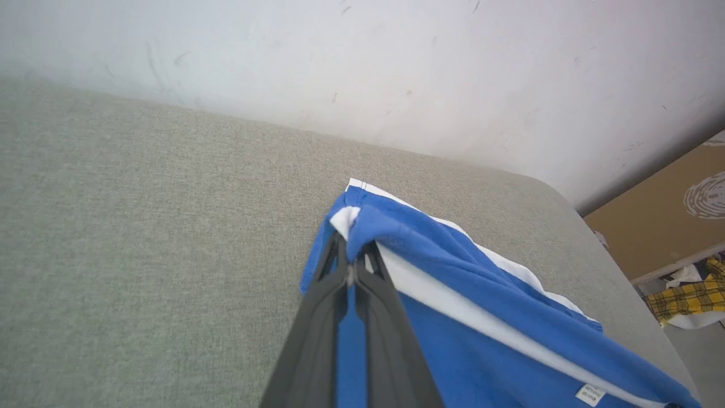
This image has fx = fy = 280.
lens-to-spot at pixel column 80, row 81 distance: 38 centimetres
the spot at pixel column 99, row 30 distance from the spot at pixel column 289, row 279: 41 centimetres
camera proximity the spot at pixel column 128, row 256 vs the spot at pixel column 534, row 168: The spot at pixel column 128, row 256
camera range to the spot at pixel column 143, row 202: 22 centimetres
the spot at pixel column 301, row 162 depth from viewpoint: 32 centimetres
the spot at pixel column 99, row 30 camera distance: 34 centimetres
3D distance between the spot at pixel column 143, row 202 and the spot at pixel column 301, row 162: 16 centimetres
